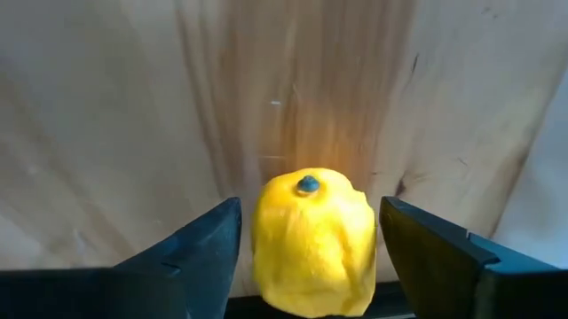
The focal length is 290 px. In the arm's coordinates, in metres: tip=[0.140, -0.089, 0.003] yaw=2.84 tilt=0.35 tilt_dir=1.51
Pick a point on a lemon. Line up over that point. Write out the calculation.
Lemon: pixel (314, 225)
Spot straight below the gripper: (317, 209)
Error right in the picture: about -0.004 m
Error up in the picture: about 0.013 m (measured in the arm's xy plane; from this camera angle, the point appears below the landing spot)
Picture right, in the arm's axes = (cos(yaw), sin(yaw)) = (cos(2.84), sin(2.84)) = (-0.955, 0.297)
Picture up, in the arm's axes = (-sin(yaw), cos(yaw)) = (-0.297, -0.955)
Move = error right * picture right + error up * picture up = -0.004 * (-0.955, 0.297) + 0.013 * (-0.297, -0.955) = (0.000, -0.014) m
Target = tip + move = (0.140, -0.089) + (0.000, -0.014) = (0.140, -0.103) m
Length of the move = sqrt(0.000^2 + (-0.014)^2) = 0.014 m
Already lined up (within 0.02 m)? 0.014 < 0.02, so yes
